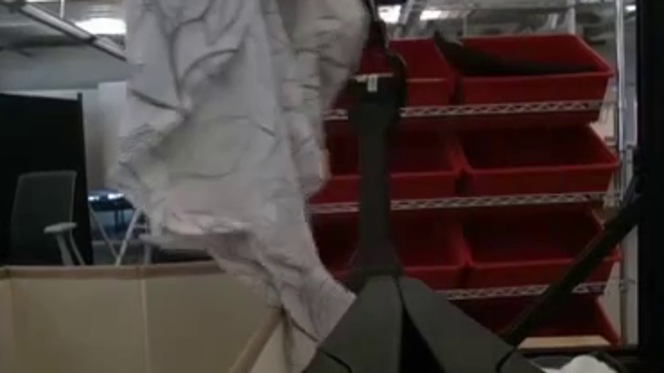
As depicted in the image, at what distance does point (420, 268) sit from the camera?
7.137ft

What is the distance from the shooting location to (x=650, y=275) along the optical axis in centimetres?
72.8

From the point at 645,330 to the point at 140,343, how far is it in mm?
631

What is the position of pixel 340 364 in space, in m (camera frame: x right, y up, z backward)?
(0.001, -0.022, -0.071)

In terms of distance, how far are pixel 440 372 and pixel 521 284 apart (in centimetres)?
223.7

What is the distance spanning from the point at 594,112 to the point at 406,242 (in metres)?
0.862

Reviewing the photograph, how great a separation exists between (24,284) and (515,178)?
1.885 m

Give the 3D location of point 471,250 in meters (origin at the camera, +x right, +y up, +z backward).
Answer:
(0.547, -0.251, -2.259)

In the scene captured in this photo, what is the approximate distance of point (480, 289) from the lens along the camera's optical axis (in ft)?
7.166

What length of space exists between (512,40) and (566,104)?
0.331 meters

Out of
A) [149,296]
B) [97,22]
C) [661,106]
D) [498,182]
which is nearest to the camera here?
[149,296]

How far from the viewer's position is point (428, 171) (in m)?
2.234

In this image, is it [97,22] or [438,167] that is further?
[97,22]

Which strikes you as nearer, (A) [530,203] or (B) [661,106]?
(B) [661,106]

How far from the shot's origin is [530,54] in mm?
2204

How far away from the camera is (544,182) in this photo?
212.0 centimetres

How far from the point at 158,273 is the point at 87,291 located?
65 mm

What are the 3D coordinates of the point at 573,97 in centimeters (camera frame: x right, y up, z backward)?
(89.5, 32.8, -213.1)

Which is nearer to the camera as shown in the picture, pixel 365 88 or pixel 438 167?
pixel 365 88

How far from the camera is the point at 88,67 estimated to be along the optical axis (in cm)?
535.0

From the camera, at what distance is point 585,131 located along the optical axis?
2.216 m

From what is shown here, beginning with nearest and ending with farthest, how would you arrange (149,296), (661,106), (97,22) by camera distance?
(149,296)
(661,106)
(97,22)

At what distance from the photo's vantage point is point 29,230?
148.07 inches
